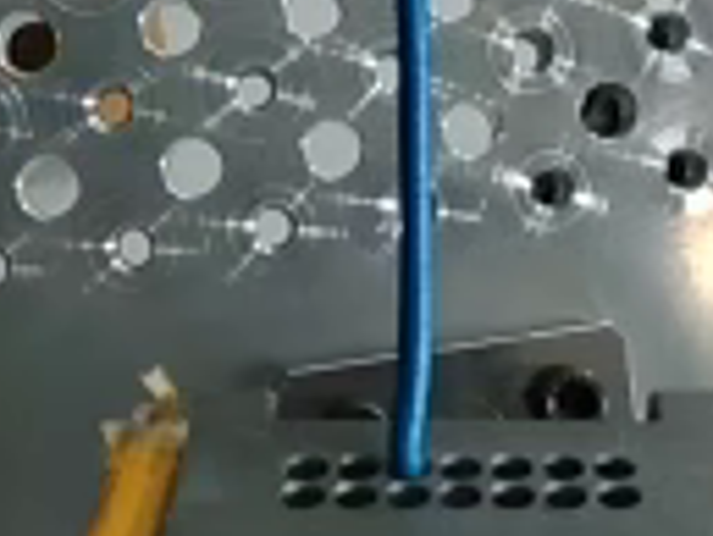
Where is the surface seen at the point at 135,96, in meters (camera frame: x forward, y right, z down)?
(0.233, -0.031, -0.024)

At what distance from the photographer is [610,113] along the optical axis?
0.787 ft

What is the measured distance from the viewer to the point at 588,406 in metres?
0.23

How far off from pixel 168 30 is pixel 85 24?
0.037ft

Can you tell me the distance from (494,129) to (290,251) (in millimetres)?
34

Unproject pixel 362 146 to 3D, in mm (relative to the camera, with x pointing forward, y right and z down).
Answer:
(235, 1, -17)

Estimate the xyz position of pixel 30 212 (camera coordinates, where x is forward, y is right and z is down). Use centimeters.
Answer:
(23.2, -4.5, -0.8)

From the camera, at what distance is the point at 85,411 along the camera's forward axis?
0.23 m

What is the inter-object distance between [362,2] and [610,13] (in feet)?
0.12

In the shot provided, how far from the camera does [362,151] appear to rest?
0.771ft

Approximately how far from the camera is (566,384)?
9.15 inches

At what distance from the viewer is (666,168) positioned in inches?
9.38

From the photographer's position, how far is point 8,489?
0.23 m

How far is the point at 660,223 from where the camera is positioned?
0.782 ft

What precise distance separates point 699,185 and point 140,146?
8.0 cm

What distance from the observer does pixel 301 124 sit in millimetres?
234

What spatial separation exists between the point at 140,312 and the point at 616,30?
0.08 meters

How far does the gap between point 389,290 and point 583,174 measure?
3.2 cm
